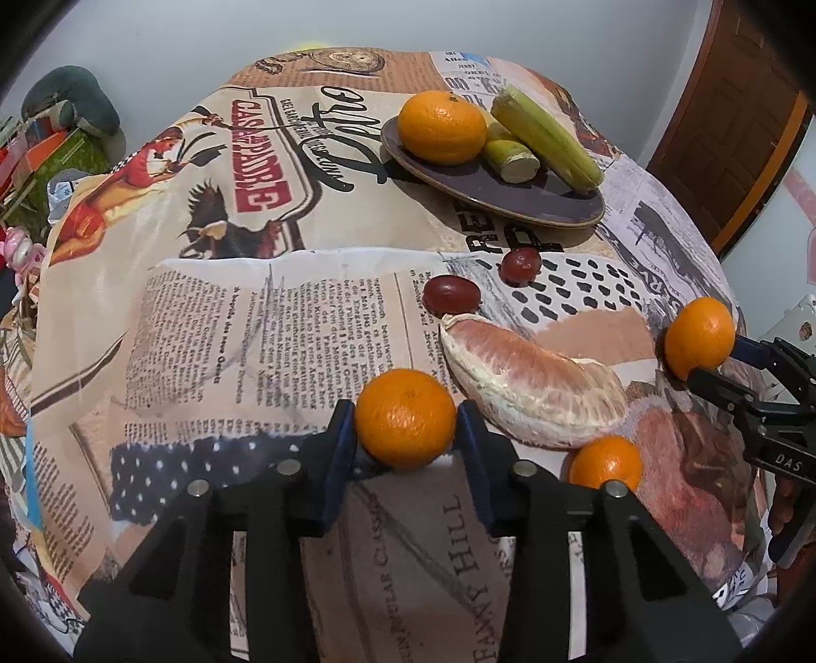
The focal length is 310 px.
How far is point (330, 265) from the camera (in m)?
0.161
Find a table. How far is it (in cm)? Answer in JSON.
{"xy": [214, 327], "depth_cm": 13.2}
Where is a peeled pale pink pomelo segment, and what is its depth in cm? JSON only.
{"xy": [531, 388], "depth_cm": 11.9}
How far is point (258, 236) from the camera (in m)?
0.166
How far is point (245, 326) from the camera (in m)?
0.137
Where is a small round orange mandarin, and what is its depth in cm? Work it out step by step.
Position in the image: (406, 418)
Endpoints: (355, 418), (456, 418)
Size in pixels = 456 - 355 = 101 px
Real size: about 3.5 cm
Depth = focal length * real size / size in pixels = 310 * 3.5 / 101 = 10.7 cm
